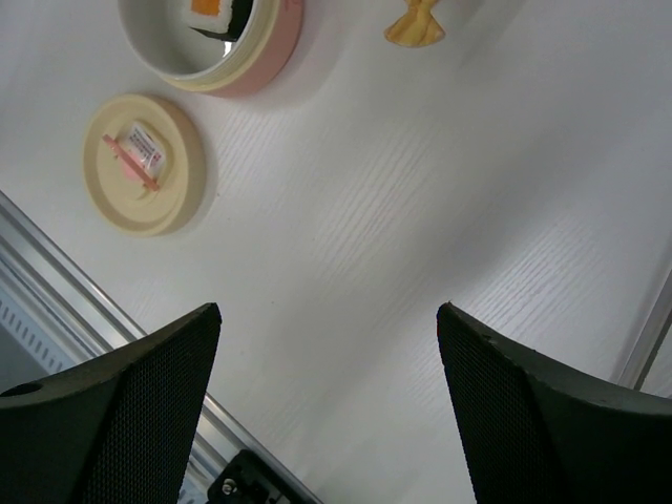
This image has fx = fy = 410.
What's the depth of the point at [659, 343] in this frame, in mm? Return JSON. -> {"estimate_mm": 238}
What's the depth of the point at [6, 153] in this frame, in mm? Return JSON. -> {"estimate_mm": 405}
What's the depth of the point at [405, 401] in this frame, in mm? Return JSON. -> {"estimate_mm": 307}
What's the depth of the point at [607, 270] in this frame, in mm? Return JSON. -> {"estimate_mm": 248}
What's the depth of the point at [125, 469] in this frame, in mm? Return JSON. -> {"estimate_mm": 82}
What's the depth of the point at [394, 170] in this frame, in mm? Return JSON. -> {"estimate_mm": 281}
